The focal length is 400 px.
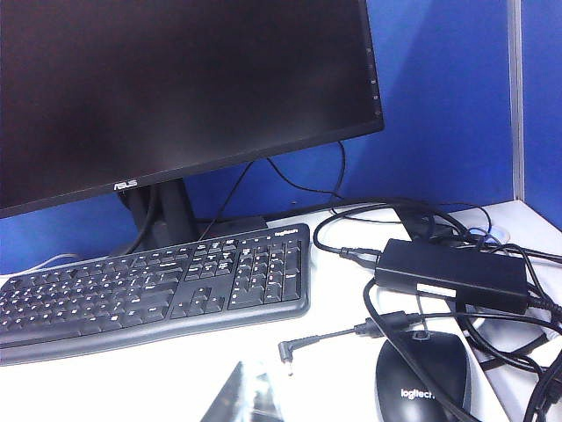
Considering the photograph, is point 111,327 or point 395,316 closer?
point 395,316

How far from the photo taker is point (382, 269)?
39.3 centimetres

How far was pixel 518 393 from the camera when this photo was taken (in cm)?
33.8

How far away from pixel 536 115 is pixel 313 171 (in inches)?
12.50

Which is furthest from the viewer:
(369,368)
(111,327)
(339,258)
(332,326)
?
(339,258)

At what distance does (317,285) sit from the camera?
444 mm

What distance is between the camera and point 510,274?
1.197 feet

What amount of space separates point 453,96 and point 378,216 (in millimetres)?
206

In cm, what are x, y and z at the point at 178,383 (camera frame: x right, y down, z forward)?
(-9.6, 15.5, 35.9)

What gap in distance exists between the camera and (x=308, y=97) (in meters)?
0.441

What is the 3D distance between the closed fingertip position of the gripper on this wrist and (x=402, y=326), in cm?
27.4

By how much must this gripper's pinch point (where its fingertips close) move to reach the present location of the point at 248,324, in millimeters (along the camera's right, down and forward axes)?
(-29, 79, 310)

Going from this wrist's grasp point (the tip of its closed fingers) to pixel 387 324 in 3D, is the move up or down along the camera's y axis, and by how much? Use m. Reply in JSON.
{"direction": "down", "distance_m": 0.052}

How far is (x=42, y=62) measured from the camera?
427 mm

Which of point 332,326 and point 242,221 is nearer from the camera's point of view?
point 332,326

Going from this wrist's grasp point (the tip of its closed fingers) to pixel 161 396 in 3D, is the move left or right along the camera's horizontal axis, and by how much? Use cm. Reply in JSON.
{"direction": "left", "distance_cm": 10.1}

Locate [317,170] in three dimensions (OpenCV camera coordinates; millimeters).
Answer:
(50, -62, 636)

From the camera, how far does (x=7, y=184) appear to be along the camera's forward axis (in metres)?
0.487

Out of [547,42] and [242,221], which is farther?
[242,221]

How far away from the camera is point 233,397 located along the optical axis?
8.3 centimetres

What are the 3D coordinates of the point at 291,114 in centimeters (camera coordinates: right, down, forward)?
(0.6, -10.7, 44.9)

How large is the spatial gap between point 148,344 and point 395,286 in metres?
0.260

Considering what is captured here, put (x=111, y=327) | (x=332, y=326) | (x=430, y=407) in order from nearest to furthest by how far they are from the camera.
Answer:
1. (x=430, y=407)
2. (x=332, y=326)
3. (x=111, y=327)

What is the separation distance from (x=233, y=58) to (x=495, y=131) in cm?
41.1

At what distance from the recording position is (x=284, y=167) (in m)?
0.636

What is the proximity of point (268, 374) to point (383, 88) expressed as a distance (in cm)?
42.6

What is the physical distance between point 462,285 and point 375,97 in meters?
0.213
